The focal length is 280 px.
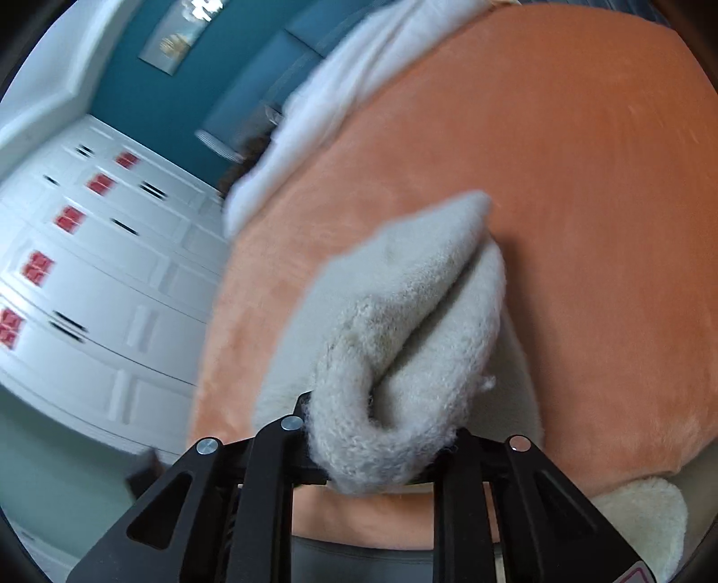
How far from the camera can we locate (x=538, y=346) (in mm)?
183

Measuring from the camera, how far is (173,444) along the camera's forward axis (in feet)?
3.38

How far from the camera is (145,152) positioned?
157.0 cm

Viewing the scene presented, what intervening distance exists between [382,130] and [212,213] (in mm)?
1872

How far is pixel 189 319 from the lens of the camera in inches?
56.68

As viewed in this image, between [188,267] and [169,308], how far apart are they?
34.2cm

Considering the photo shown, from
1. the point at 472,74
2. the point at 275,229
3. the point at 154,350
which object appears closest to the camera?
the point at 472,74

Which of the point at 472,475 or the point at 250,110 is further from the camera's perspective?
the point at 250,110

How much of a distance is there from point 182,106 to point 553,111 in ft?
7.62

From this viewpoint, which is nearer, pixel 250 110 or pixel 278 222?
pixel 278 222

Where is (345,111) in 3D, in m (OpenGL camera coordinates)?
(-0.057, 0.684, -0.828)

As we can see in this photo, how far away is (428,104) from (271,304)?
0.56 m

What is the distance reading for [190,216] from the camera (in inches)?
69.02

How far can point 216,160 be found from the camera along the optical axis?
1830mm

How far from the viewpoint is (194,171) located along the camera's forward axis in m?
1.88

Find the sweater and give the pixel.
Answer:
(404, 340)

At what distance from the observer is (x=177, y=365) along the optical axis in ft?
4.12

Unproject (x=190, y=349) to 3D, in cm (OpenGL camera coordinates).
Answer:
(-97.8, -26.3, -135.8)
